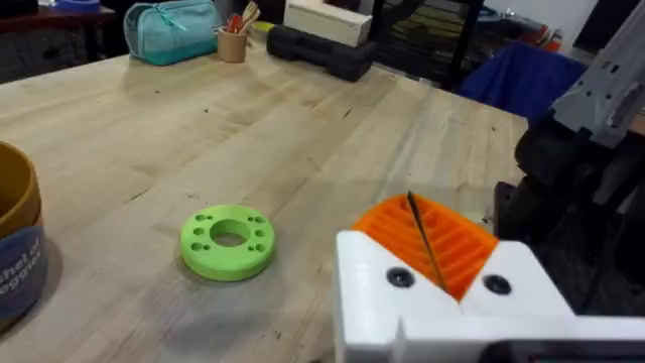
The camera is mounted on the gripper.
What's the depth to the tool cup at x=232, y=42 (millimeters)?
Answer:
743 mm
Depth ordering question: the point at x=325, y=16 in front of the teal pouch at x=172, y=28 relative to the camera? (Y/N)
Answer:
N
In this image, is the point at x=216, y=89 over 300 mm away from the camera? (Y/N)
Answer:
Y
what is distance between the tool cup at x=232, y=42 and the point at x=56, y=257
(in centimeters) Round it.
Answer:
56 cm
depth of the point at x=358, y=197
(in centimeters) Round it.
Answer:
47 cm
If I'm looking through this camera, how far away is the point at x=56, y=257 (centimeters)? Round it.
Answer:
31 cm
